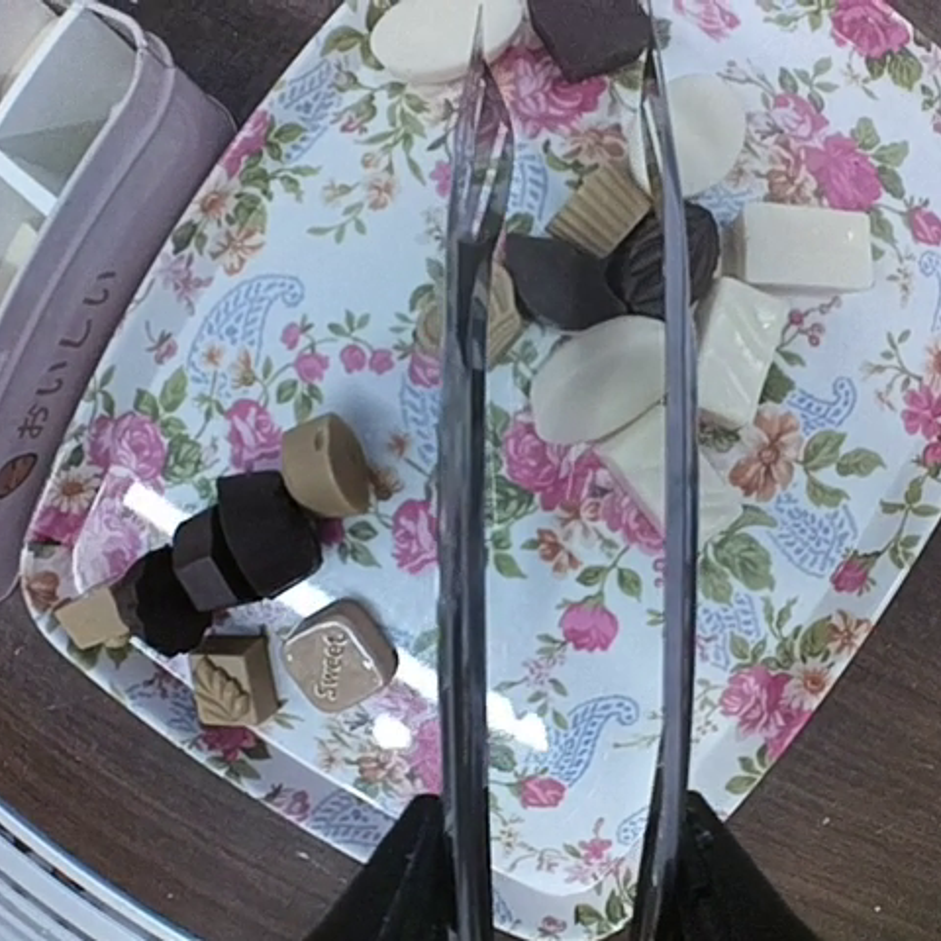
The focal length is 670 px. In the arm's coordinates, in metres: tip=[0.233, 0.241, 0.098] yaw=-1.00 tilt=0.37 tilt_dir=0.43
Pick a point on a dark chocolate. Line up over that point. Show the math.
Dark chocolate: at (561, 279)
Where the gripper would land: (540, 654)
Gap right in the picture ~ 0.006 m
Gap up in the picture ~ 0.095 m
Picture right, in the arm's axes = (cos(yaw), sin(yaw)) = (cos(-1.00), sin(-1.00)) = (0.540, -0.841)
Picture up, in the arm's axes = (-sin(yaw), cos(yaw)) = (0.841, 0.540)
Move = gap right * picture right + gap up * picture up = 0.006 * (0.540, -0.841) + 0.095 * (0.841, 0.540) = (0.083, 0.046) m
New position = tip + move = (0.233, 0.241) + (0.083, 0.046) = (0.316, 0.287) m
Length of the move = sqrt(0.083**2 + 0.046**2) = 0.095 m
Already lined up (within 0.02 m)? 0.095 >= 0.02, so no
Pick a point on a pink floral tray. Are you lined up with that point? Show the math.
Pink floral tray: at (277, 304)
Where the gripper would land: (540, 654)
Gap right in the picture ~ -0.068 m
Gap up in the picture ~ 0.095 m
Picture right, in the arm's axes = (cos(yaw), sin(yaw)) = (cos(-1.00), sin(-1.00)) = (0.540, -0.841)
Picture up, in the arm's axes = (-sin(yaw), cos(yaw)) = (0.841, 0.540)
Move = gap right * picture right + gap up * picture up = -0.068 * (0.540, -0.841) + 0.095 * (0.841, 0.540) = (0.043, 0.108) m
New position = tip + move = (0.233, 0.241) + (0.043, 0.108) = (0.276, 0.349) m
Length of the move = sqrt(0.043**2 + 0.108**2) = 0.116 m
Lined up (within 0.02 m)? 0.116 >= 0.02, so no
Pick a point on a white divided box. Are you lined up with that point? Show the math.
White divided box: at (24, 79)
Where the gripper would land: (540, 654)
Gap right in the picture ~ -0.127 m
Gap up in the picture ~ 0.153 m
Picture right, in the arm's axes = (cos(yaw), sin(yaw)) = (cos(-1.00), sin(-1.00)) = (0.540, -0.841)
Picture up, in the arm's axes = (-sin(yaw), cos(yaw)) = (0.841, 0.540)
Move = gap right * picture right + gap up * picture up = -0.127 * (0.540, -0.841) + 0.153 * (0.841, 0.540) = (0.060, 0.189) m
New position = tip + move = (0.233, 0.241) + (0.060, 0.189) = (0.293, 0.430) m
Length of the move = sqrt(0.060**2 + 0.189**2) = 0.198 m
Lined up (within 0.02 m)? 0.198 >= 0.02, so no
